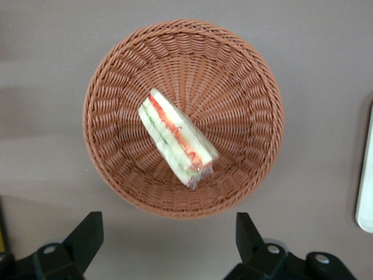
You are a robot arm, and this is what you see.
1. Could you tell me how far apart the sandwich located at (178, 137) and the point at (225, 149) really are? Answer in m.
0.117 metres.
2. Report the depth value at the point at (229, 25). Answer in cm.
34.4 centimetres.
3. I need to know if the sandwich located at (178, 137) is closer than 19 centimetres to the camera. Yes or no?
No.
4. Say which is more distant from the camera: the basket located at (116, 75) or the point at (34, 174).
The point at (34, 174).
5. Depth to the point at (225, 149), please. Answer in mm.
376 millimetres.
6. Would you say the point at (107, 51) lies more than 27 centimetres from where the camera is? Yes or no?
Yes.
